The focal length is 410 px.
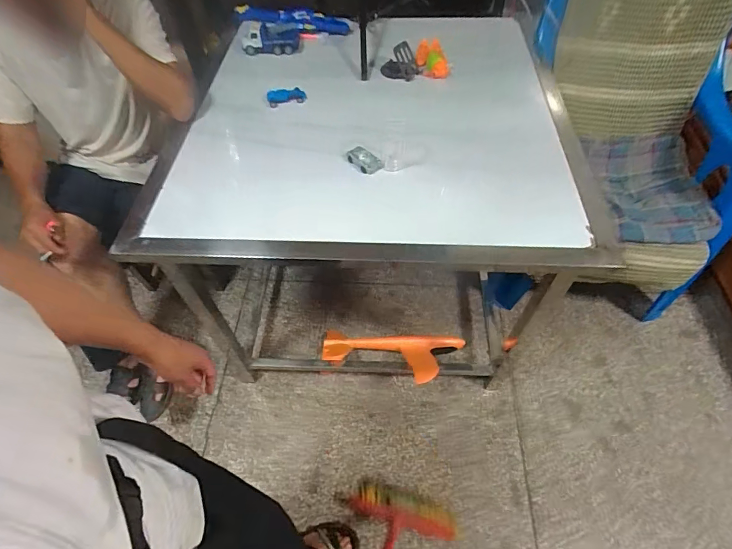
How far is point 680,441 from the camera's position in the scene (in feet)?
3.805

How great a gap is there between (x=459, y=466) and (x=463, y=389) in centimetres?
22.1

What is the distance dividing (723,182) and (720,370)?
23.09 inches

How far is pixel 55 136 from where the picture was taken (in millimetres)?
1049

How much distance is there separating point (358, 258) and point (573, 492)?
927mm

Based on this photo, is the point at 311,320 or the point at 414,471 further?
the point at 311,320

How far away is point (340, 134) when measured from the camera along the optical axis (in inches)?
35.03

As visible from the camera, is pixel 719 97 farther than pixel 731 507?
Yes

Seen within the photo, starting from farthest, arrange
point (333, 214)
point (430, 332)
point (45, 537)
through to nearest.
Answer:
point (430, 332)
point (333, 214)
point (45, 537)

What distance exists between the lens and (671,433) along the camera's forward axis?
1.169 meters

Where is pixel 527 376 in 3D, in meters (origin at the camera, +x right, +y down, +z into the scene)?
(0.506, 0.320, 1.273)

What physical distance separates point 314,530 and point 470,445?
47.6cm

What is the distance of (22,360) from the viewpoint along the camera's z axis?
0.639ft

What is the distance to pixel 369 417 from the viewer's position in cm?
120.5

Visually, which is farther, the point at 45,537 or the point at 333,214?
the point at 333,214

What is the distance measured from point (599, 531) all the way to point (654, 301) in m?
0.744

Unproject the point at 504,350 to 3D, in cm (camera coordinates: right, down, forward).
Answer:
(42.3, 23.2, 123.8)

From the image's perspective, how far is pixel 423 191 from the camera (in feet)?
2.960

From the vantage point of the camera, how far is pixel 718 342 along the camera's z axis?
132.4cm

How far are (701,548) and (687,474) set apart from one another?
17.4 cm

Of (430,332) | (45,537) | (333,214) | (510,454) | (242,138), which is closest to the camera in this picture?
(45,537)

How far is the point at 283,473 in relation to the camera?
3.681 ft

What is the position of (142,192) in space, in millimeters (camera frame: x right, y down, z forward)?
(-601, -220, 1104)
